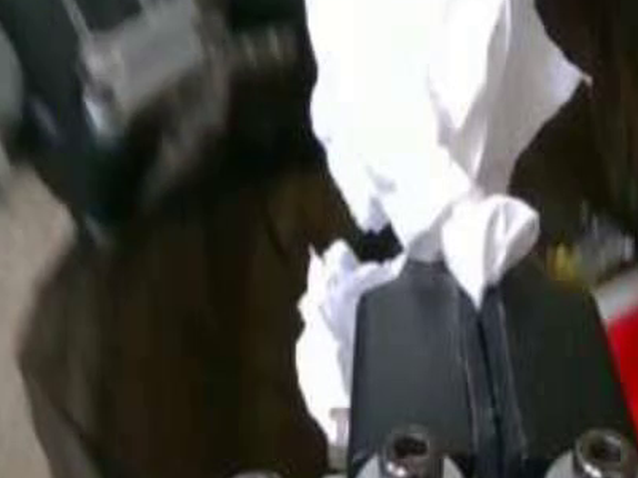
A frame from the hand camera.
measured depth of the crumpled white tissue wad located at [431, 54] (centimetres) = 13
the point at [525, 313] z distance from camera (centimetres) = 12
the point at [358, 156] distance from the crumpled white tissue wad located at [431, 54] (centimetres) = 2
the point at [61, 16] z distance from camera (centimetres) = 26
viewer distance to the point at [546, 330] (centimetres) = 11
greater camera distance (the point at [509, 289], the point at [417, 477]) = point at [509, 289]
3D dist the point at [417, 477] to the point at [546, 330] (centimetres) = 3
